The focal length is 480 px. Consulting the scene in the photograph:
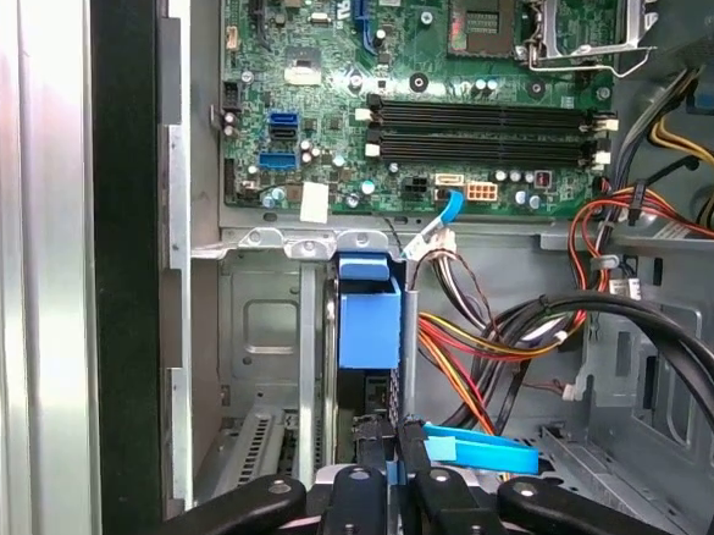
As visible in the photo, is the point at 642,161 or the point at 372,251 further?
the point at 642,161

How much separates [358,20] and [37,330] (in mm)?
286

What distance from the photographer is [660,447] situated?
0.262 meters

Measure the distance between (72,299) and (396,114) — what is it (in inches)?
9.51

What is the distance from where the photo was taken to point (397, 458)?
143 millimetres

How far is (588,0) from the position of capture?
301mm

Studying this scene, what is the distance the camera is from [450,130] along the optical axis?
0.987ft

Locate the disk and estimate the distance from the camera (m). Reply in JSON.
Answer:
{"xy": [367, 321], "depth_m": 0.169}

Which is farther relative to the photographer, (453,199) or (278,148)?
(278,148)

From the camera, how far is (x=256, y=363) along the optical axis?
323 millimetres

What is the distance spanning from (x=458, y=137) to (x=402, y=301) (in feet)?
0.526

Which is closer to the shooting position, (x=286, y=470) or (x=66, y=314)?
(x=286, y=470)

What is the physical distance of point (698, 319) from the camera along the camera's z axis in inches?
9.19

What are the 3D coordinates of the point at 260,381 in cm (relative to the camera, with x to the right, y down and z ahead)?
(-6.5, 7.7, 32.4)

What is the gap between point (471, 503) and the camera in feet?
0.320

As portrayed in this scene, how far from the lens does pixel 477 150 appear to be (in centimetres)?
30.2

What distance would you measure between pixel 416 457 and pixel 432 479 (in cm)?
2.1

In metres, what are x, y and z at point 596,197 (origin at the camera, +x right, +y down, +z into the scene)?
(0.156, -0.046, 0.315)
